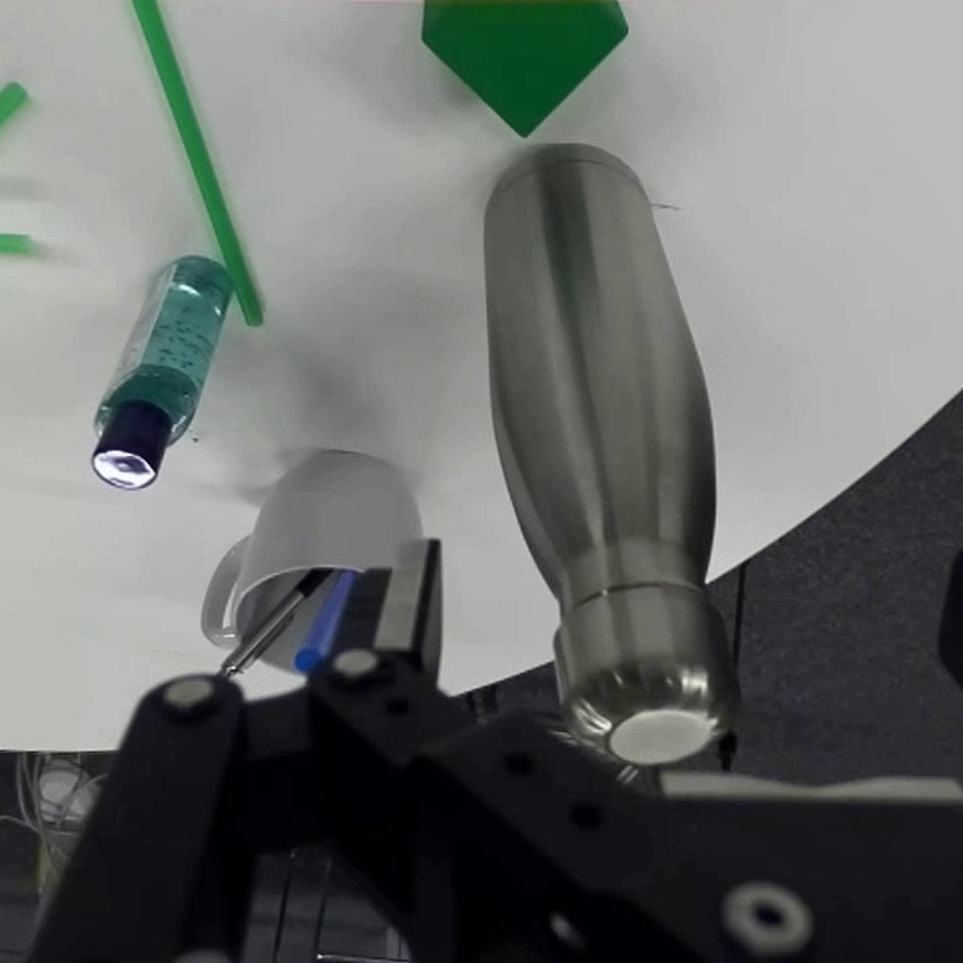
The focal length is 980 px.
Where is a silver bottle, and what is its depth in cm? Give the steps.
Pixel: (599, 389)
Edge pixels: (502, 469), (714, 439)
Apparent size = sqrt((714 - 502)**2 + (469 - 439)**2) = 214 px
True size ~ 6.0 cm
Distance = focal length * true size / apparent size = 980 * 6.0 / 214 = 27.5 cm
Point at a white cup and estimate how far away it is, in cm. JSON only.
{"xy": [343, 515], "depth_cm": 49.1}
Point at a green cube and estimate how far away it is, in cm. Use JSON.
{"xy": [526, 55], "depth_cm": 34.7}
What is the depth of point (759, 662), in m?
2.038
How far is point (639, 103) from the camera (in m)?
0.408
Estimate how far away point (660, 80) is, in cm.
40.1
